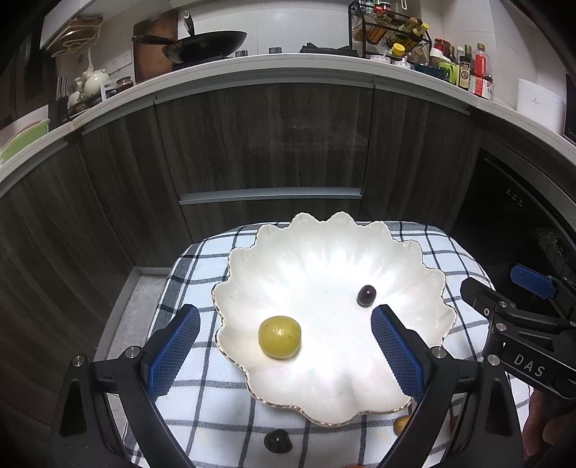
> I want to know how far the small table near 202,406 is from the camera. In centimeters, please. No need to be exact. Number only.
19
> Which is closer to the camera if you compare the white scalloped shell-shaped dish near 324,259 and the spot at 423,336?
spot at 423,336
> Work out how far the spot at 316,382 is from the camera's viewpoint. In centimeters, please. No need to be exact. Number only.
21
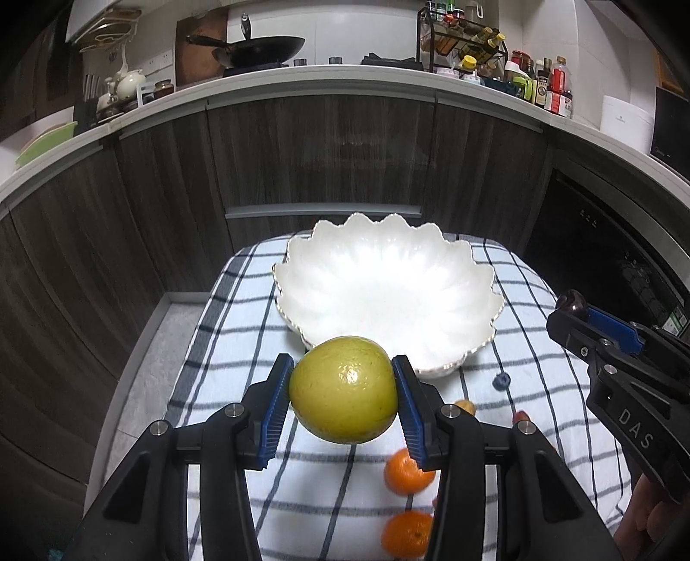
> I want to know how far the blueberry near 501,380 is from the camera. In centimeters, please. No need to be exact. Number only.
25
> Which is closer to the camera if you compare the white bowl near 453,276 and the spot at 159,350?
white bowl near 453,276
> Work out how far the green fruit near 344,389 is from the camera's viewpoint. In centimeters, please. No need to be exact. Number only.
9
